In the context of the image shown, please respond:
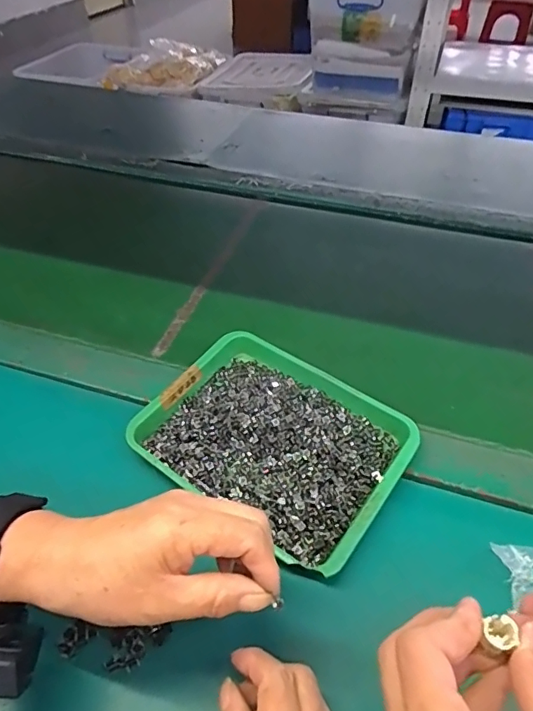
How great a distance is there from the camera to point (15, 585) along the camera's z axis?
0.829ft

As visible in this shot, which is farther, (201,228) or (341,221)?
(201,228)

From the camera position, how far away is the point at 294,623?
353 millimetres

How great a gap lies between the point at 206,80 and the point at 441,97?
1.098 metres

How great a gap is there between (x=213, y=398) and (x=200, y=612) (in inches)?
9.43

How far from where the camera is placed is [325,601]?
0.364 meters

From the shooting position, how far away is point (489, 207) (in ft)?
2.569

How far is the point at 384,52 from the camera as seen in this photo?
6.617 feet

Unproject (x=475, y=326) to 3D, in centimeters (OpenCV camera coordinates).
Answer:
(28.2, -3.9, 67.7)

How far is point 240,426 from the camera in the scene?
0.448 meters

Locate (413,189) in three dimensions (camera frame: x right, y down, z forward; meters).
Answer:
(0.240, -0.271, 0.823)

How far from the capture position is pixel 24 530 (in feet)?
0.876

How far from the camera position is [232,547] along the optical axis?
25.4cm

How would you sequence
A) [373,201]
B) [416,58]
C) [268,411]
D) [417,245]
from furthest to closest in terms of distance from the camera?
[416,58], [373,201], [417,245], [268,411]

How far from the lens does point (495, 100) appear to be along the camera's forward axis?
2.221 m

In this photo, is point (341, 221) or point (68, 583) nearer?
point (68, 583)

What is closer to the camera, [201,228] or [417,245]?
[417,245]

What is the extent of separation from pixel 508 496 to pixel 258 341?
0.266 meters

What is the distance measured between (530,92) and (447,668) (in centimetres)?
252.8

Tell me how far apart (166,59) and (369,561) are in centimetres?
268.6

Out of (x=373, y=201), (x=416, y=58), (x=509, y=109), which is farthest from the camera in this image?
(x=509, y=109)

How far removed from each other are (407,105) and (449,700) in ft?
7.601

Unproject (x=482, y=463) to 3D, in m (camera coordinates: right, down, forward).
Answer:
(0.190, 0.095, 0.442)
